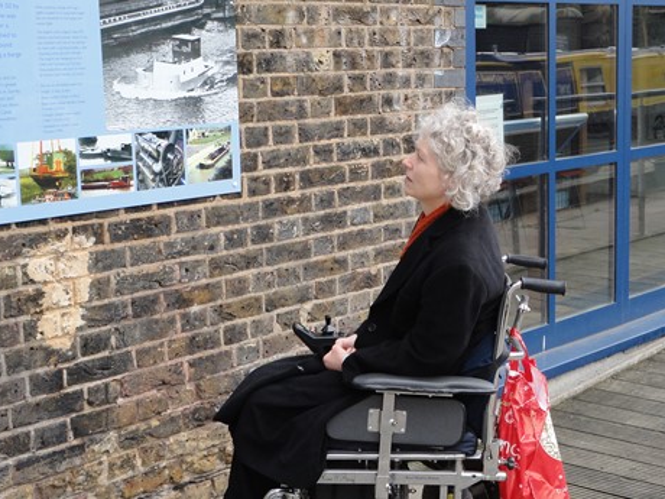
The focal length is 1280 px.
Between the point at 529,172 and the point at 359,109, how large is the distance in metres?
1.46

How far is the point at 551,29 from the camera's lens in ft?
20.4

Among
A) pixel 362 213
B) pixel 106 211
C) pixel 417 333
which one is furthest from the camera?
pixel 362 213

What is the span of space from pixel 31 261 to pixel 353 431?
120 cm

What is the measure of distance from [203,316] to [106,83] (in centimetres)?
93

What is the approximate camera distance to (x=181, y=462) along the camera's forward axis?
15.4 ft

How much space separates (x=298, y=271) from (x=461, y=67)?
4.17 feet

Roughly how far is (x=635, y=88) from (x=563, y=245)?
1009 millimetres

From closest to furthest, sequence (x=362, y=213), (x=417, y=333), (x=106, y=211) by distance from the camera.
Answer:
(x=417, y=333)
(x=106, y=211)
(x=362, y=213)

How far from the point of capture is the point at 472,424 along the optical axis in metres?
3.73

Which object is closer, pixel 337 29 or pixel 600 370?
pixel 337 29

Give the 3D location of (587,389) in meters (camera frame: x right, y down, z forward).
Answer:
(1.25, 0.69, 6.25)

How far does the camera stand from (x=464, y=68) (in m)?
5.60

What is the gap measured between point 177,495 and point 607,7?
348cm

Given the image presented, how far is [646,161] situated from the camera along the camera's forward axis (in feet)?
23.2

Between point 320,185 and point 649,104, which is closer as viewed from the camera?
point 320,185

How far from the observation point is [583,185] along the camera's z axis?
662 centimetres

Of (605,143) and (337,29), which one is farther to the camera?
(605,143)

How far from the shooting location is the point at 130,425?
14.7ft

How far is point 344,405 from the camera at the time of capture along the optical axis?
367 centimetres

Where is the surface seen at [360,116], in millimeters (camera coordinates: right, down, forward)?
(112, -528, 5104)

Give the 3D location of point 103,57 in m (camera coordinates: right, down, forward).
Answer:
(-0.74, -0.62, 4.21)

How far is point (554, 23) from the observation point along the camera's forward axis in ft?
20.5
